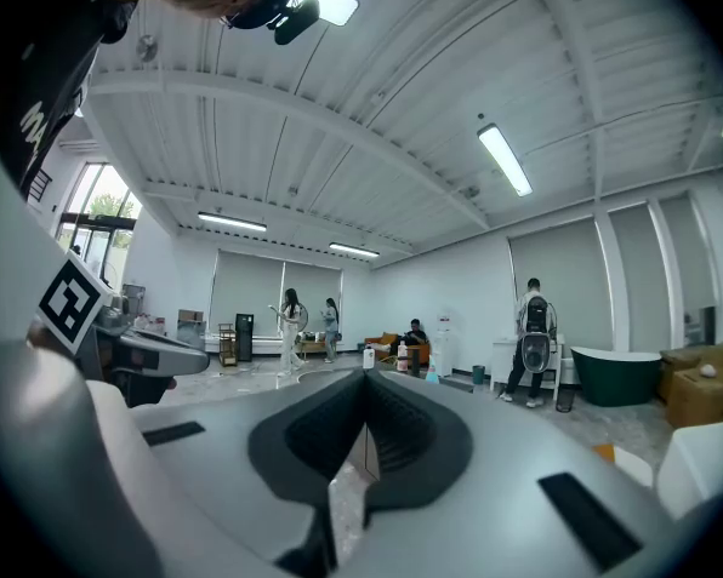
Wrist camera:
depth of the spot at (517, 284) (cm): 245
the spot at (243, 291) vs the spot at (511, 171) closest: spot at (511, 171)
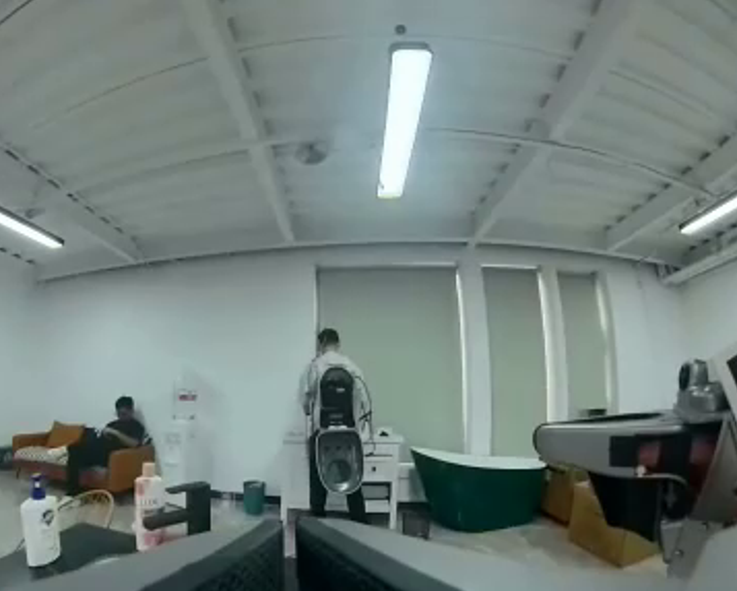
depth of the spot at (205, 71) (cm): 143
